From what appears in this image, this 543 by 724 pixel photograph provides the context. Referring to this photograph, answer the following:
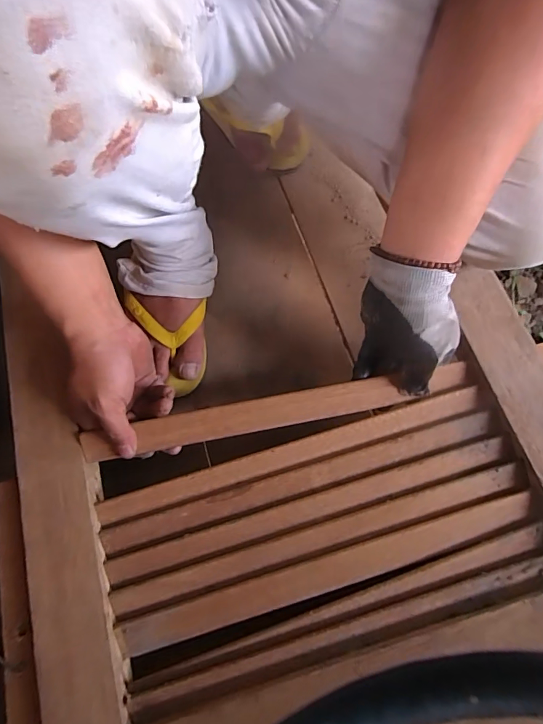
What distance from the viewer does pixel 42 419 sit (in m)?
0.401

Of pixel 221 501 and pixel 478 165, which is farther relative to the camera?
pixel 221 501

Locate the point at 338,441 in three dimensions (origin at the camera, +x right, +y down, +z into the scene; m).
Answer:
(0.064, 0.076, 0.398)

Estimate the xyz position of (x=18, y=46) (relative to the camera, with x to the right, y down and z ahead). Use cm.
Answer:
(-7.2, -9.0, 12.0)

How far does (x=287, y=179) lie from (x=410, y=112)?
0.297 m

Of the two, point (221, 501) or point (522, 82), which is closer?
point (522, 82)

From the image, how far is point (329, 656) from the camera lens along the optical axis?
33.4 cm

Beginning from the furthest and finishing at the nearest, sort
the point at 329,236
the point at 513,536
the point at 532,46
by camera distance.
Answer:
the point at 329,236 → the point at 513,536 → the point at 532,46

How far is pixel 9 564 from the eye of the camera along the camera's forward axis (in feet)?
1.245

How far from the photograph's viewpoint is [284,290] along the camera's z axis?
1.758 feet

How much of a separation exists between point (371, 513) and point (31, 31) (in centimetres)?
37.8

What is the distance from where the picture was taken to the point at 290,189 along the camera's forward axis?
59.1cm

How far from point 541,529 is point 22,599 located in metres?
0.458

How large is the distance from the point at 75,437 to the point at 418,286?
1.103 feet

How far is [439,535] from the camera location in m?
0.368

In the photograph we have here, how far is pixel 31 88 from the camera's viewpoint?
5.12 inches

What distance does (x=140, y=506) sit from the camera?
387 mm

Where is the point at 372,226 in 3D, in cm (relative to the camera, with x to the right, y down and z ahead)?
(13.5, -18.1, 55.9)

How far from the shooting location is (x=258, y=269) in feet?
1.779

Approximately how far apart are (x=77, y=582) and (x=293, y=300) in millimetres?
373

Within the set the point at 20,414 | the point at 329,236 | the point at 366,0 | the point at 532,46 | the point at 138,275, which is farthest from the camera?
the point at 329,236

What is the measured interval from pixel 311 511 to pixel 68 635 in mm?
224

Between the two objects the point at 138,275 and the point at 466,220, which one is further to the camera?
the point at 138,275
